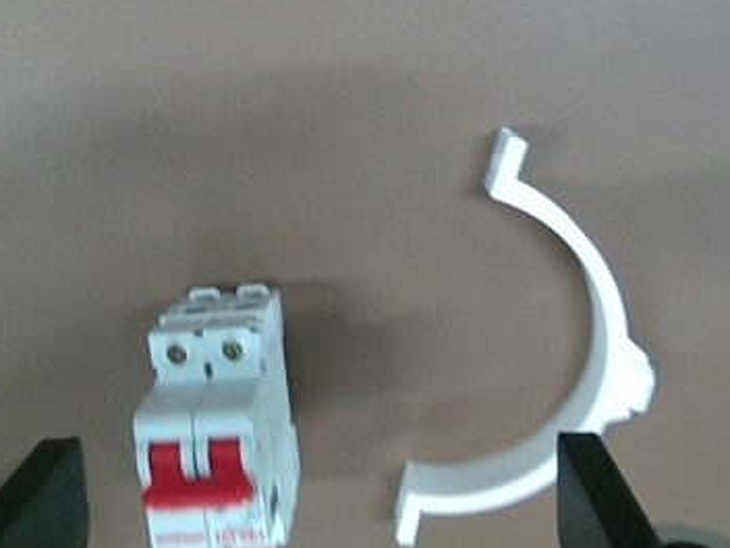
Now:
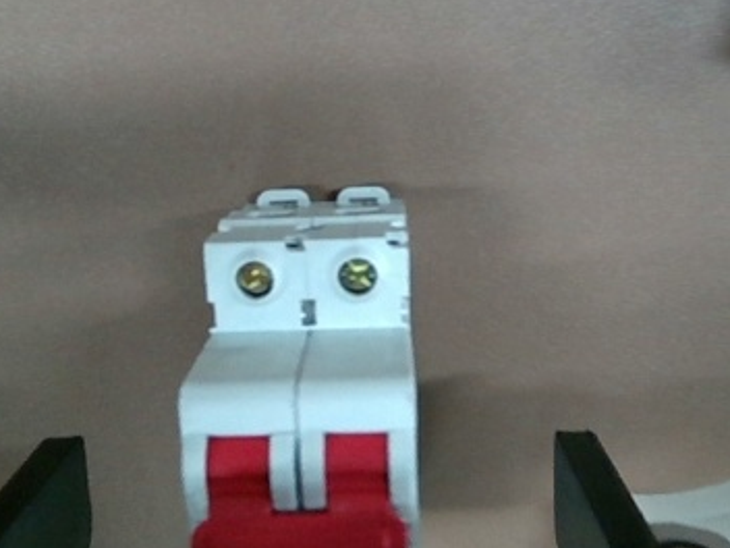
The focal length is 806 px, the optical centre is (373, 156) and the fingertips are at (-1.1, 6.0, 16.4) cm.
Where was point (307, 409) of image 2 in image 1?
[199, 426]
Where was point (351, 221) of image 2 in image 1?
[234, 314]
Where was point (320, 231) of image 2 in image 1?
[214, 323]
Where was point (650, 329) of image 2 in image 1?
[439, 361]
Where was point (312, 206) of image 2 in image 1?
[220, 298]
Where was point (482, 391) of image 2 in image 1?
[340, 402]
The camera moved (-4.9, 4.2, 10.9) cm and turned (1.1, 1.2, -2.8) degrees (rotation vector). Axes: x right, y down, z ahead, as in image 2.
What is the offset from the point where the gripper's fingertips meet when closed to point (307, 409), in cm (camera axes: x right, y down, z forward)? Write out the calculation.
In image 1: (199, 426)
Lens distortion: small
Corrected for the turn = (199, 426) rotated by (-1.1, -1.2, 2.8) degrees = (167, 435)
Disparity in x = 167 - 307 = -140 px
Pixels from centre = 167 - 373 = -206 px
Depth = (focal length * move right - pixels from centre * move ahead) / disparity = (806 * (-4.9) - (-206) * 10.9) / (-140) = (-3949.4 - (-2245.4)) / (-140) = -1704 / (-140) = 12.2 cm
Right of the camera = (x - centre x) * depth / focal length = (307 - 373) * 12.2 / 806 = -1.0 cm
Down from the camera = (y - centre y) * depth / focal length = (409 - 156) * 12.2 / 806 = 3.8 cm
From the fingertips = (right, down, depth) - fingertips = (-1.0, 3.8, 12.2) - (-1.1, 6.0, 16.4) = (0.1, -2.2, -4.2) cm
Between the fingers? no
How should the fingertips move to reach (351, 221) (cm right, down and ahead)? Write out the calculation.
In image 1: (234, 314)
Lens distortion: small
Corrected for the turn = (234, 314) rotated by (-1.1, -1.2, 2.8) degrees = (208, 323)
Disparity in x = 208 - 351 = -143 px
Pixels from centre = 208 - 373 = -165 px
Depth = (focal length * move right - pixels from centre * move ahead) / disparity = (806 * (-4.9) - (-165) * 10.9) / (-143) = (-3949.4 - (-1798.5)) / (-143) = -2150.9 / (-143) = 15.0 cm
Right of the camera = (x - centre x) * depth / focal length = (351 - 373) * 15.0 / 806 = -0.4 cm
Down from the camera = (y - centre y) * depth / focal length = (221 - 156) * 15.0 / 806 = 1.2 cm
From the fingertips = (right, down, depth) - fingertips = (-0.4, 1.2, 15.0) - (-1.1, 6.0, 16.4) = (0.7, -4.8, -1.4) cm
Between the fingers? no
